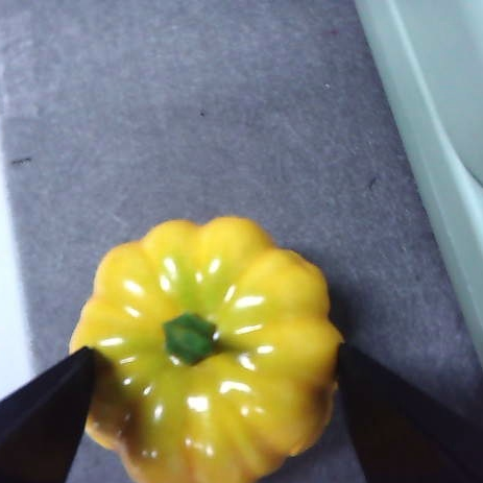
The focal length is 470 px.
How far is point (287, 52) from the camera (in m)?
0.190
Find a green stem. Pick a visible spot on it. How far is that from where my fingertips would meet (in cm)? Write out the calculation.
Where the fingertips would meet: at (217, 361), depth ≈ 12.3 cm
Green stem: at (190, 336), depth ≈ 11.1 cm
Forward = object depth − fingertip depth = 11.1 − 12.3 = -1.2 cm
Right of the fingertips ≈ -0.7 cm
Down from the fingertips ≈ -0.9 cm
Straight-line distance = √(forward² + right² + down²) = √((-1.2)² + (-0.7)² + (-0.9)²) = 1.7 cm
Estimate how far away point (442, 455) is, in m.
0.074
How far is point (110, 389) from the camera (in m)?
0.117
